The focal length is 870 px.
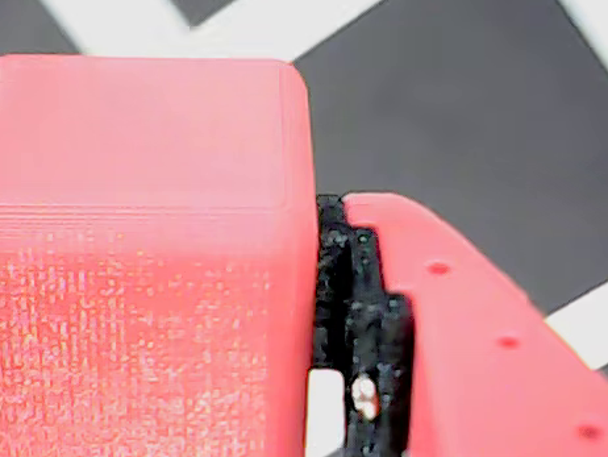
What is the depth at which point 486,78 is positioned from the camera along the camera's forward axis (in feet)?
0.726

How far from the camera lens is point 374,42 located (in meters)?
0.219

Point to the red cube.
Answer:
(129, 282)

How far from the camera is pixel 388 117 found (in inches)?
8.92

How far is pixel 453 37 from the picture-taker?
218 millimetres

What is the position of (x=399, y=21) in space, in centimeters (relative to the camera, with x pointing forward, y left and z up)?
(21.7, -2.4, 5.2)

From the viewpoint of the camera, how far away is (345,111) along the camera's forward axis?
22.7 cm

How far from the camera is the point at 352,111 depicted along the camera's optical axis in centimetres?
22.6

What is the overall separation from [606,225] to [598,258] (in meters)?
0.010

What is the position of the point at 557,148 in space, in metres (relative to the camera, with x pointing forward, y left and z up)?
(0.227, -0.067, 0.021)

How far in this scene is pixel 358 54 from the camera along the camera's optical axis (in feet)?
0.724

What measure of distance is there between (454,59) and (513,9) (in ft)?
0.064

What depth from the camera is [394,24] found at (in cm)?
21.7
